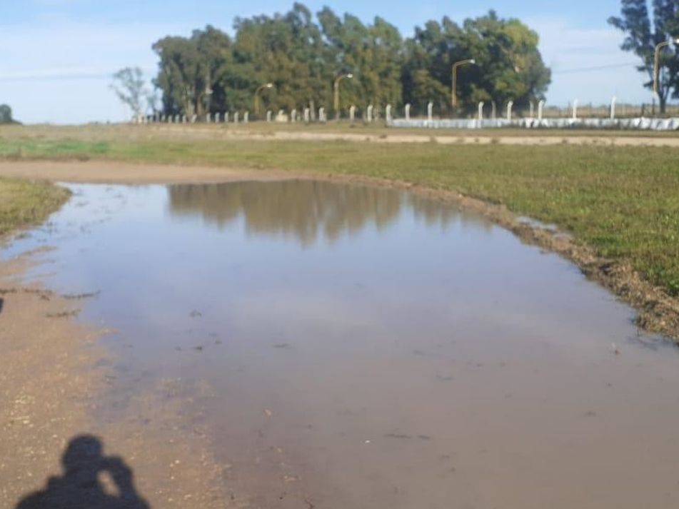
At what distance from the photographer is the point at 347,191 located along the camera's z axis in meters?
22.9

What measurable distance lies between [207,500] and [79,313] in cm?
501

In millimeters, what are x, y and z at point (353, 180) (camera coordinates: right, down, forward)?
(389, -2121, 26091)

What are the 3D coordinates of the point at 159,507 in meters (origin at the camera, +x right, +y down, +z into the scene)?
(-0.89, 1.25, 4.52)

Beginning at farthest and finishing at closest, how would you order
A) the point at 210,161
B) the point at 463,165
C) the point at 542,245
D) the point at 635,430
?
the point at 210,161
the point at 463,165
the point at 542,245
the point at 635,430

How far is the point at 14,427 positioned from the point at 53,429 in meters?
0.25

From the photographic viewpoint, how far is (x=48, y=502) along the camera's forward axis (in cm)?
459

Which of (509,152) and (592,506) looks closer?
(592,506)

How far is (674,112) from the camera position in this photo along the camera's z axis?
65.6 metres

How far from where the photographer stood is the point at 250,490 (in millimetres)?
4737

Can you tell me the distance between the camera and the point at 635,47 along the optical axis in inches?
3028

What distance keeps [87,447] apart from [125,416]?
588 millimetres

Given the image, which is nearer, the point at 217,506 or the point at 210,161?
the point at 217,506

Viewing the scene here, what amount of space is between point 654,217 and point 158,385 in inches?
358

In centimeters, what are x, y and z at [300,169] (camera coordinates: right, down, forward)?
(-131, -284, 3054)

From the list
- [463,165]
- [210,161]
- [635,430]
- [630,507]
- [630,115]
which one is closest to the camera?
[630,507]

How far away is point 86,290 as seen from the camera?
34.2 feet

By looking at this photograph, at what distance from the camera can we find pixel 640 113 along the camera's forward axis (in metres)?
65.1

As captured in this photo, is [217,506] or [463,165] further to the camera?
[463,165]

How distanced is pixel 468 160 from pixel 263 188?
7.89 meters

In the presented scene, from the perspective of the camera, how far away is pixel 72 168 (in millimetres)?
35489

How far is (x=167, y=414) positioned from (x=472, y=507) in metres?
2.30

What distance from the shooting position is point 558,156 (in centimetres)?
2797
